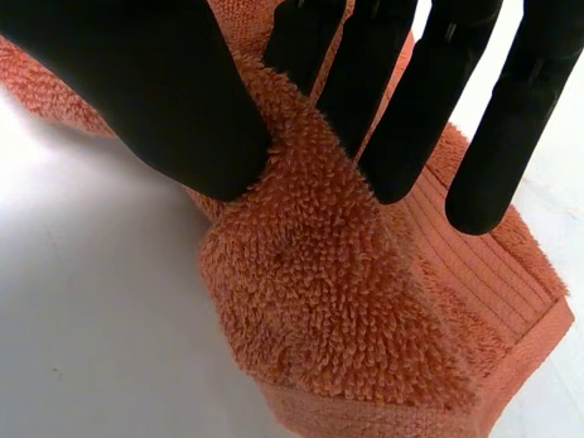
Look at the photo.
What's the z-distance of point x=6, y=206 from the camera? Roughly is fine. 14 centimeters.
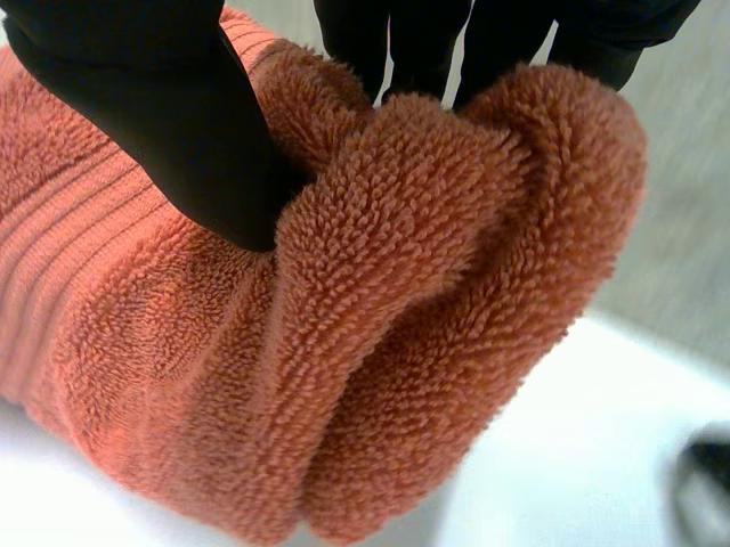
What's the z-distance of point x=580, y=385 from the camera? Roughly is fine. 39 centimeters.
